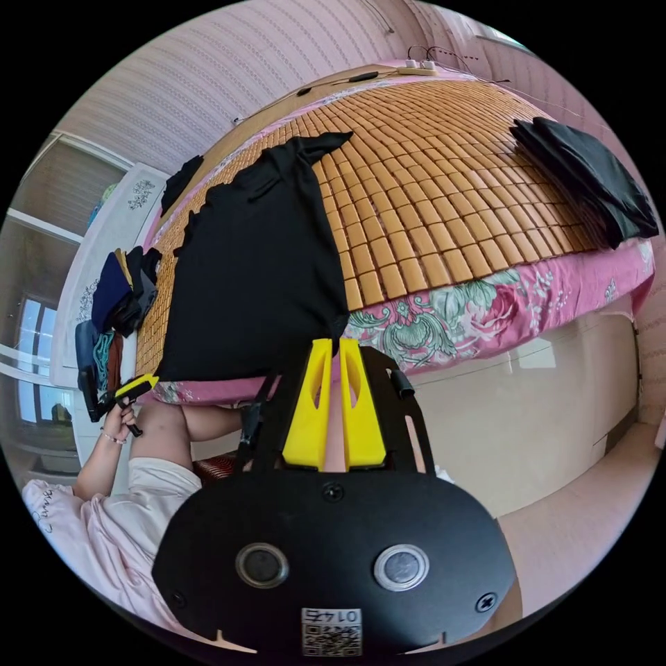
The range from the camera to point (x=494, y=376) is 51.9 cm.
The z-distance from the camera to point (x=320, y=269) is 23.2 cm.
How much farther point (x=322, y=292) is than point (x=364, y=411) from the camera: 15.5 cm.
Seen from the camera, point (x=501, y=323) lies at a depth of 16.0 cm.
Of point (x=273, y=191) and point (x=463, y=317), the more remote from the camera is point (x=273, y=191).
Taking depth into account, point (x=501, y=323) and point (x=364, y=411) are 19.5 cm apart.
